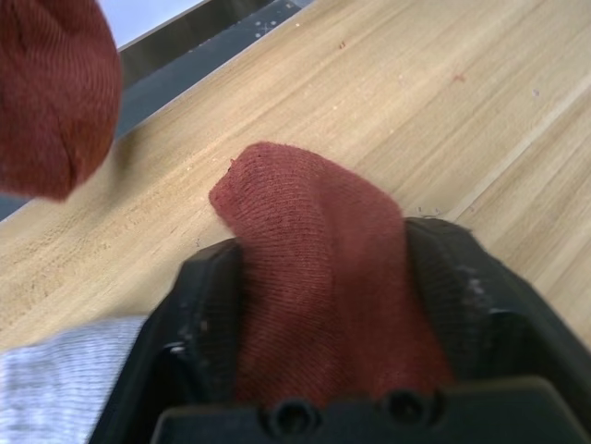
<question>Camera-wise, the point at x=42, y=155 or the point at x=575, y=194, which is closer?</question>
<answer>the point at x=42, y=155</answer>
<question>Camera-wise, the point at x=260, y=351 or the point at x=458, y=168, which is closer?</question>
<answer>the point at x=260, y=351</answer>
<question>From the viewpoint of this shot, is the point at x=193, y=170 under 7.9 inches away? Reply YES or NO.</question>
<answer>YES</answer>
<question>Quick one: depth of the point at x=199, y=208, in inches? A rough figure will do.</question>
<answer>approx. 5 inches</answer>
